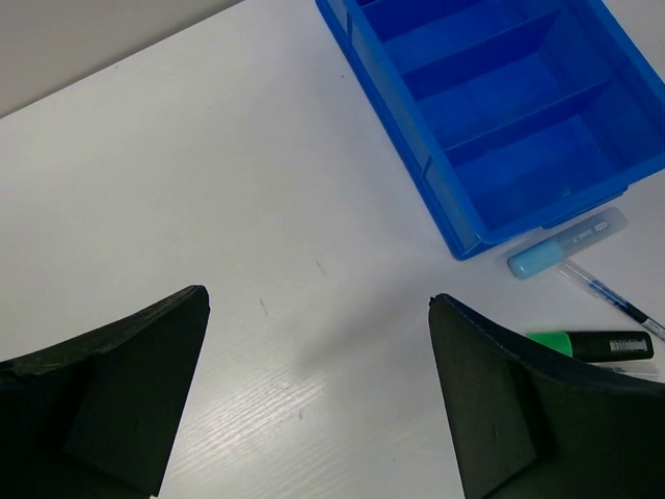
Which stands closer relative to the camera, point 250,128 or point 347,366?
point 347,366

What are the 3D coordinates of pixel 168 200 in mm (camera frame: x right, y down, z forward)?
(-164, -53, 408)

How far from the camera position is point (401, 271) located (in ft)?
1.26

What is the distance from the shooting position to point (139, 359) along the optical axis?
0.10 metres

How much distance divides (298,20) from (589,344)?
43.9cm

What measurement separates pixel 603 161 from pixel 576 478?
1.389 ft

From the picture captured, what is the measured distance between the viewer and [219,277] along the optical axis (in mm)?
388

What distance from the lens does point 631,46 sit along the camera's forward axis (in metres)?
0.34

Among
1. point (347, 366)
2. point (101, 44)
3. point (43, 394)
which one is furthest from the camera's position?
point (101, 44)

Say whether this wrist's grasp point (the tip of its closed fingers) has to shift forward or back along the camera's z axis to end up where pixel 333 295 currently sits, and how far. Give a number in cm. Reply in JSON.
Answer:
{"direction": "forward", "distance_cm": 23.1}

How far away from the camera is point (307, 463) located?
0.35m

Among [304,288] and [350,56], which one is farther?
[350,56]

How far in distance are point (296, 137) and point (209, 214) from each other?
11.8 centimetres

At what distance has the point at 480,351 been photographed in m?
0.10

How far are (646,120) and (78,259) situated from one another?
0.53 m

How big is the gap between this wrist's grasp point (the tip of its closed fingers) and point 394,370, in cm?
23.9

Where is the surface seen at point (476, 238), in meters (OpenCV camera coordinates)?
(0.113, -0.011, 0.320)

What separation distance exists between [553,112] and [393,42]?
18.1 cm

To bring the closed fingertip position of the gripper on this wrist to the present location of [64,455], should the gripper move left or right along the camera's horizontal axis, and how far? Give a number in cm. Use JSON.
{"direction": "left", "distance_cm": 4.2}

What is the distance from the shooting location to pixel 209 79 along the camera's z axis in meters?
0.44

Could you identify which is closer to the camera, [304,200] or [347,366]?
[347,366]

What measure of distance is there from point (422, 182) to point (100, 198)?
32.1cm

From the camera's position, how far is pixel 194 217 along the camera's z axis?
402 millimetres

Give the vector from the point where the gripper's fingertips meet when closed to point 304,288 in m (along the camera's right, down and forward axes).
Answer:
(-0.020, 0.016, 0.233)

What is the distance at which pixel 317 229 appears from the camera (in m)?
0.40

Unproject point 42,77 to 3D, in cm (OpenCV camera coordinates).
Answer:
(-29.9, -18.1, 41.5)

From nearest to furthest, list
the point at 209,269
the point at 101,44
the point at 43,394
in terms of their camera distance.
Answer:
1. the point at 43,394
2. the point at 209,269
3. the point at 101,44
